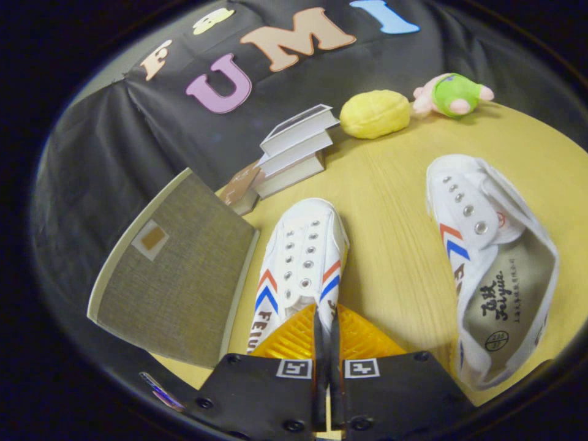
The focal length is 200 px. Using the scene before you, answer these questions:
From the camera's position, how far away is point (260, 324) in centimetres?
14.5

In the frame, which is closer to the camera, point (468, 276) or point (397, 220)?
point (468, 276)

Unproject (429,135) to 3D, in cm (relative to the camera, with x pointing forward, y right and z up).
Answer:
(29.0, 25.1, 19.5)

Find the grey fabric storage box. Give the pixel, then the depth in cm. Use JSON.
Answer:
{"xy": [177, 276], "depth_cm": 20.3}

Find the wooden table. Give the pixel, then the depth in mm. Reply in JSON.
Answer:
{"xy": [391, 184], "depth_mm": 253}

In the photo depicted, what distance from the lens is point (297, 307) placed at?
5.70 inches

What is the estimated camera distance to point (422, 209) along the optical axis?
19.0 centimetres

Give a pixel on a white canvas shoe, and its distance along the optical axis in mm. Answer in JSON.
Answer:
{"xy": [299, 258], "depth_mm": 179}

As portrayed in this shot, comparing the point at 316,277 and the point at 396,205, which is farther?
the point at 396,205

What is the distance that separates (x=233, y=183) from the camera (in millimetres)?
648

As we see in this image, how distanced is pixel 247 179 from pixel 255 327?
483mm

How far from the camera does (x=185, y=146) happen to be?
96.1 centimetres

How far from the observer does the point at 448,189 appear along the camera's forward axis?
4.90 inches

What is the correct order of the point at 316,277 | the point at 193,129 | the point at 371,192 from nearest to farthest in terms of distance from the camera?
1. the point at 316,277
2. the point at 371,192
3. the point at 193,129

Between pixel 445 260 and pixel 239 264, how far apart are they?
0.910 ft

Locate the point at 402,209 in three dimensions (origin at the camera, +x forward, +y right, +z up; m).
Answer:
(0.209, 0.125, 0.016)

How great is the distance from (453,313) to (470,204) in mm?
94

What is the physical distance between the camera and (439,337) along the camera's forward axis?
0.303 feet

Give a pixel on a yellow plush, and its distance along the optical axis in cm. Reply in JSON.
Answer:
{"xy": [373, 113], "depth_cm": 33.0}

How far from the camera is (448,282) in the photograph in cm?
12.0

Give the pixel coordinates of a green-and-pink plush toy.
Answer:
(453, 95)

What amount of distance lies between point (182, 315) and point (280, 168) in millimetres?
374
